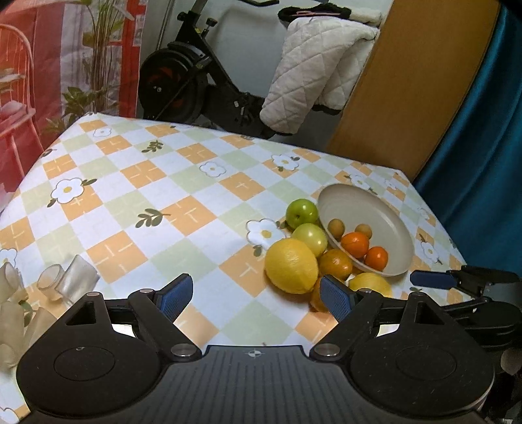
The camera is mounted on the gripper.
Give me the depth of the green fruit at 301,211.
32.4 centimeters

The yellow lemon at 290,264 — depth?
24.6 centimeters

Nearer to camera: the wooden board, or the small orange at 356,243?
the small orange

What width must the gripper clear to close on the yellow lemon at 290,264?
5.7 centimeters

